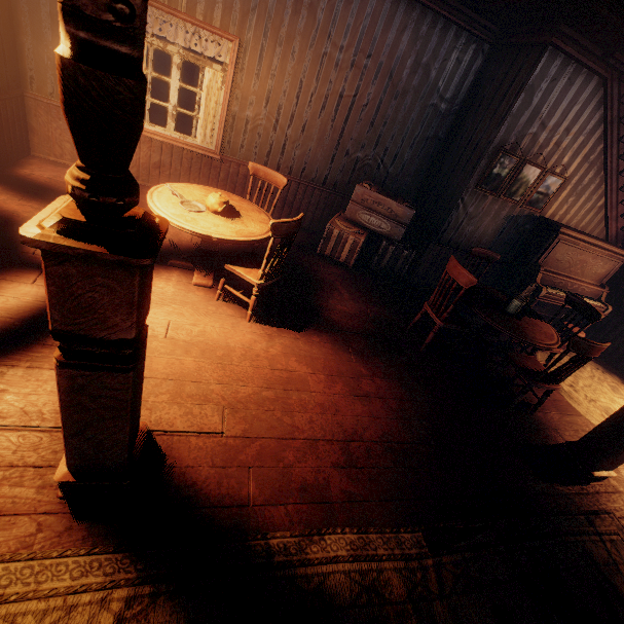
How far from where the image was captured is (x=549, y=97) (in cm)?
459

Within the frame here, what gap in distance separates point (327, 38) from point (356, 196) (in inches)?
89.5

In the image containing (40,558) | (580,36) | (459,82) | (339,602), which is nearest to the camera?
(40,558)

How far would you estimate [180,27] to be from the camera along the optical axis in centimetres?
451

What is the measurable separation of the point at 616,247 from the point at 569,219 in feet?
3.18

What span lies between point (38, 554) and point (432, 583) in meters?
2.25

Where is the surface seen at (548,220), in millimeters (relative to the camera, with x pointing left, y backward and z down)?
(-4067, -5555, -1576)

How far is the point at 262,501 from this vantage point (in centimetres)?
223

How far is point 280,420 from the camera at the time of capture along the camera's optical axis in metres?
2.78

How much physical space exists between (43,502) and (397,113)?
651 cm

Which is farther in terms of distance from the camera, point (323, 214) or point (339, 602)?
point (323, 214)

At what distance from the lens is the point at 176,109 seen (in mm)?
5072

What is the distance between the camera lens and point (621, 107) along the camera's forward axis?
478 cm

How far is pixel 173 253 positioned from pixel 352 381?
8.79 feet

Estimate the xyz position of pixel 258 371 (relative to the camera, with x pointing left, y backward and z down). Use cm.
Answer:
(50, -313, 56)

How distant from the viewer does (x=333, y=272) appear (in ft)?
17.6

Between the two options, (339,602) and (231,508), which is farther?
(231,508)

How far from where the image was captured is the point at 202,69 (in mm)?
4822

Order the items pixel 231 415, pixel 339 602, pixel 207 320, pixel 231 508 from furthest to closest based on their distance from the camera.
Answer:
1. pixel 207 320
2. pixel 231 415
3. pixel 231 508
4. pixel 339 602

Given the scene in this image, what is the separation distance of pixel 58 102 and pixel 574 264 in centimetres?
876

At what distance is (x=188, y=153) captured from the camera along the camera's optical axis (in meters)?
5.42

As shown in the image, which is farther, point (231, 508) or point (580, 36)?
point (580, 36)

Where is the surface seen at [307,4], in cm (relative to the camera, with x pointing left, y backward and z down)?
(6, -455, -430)
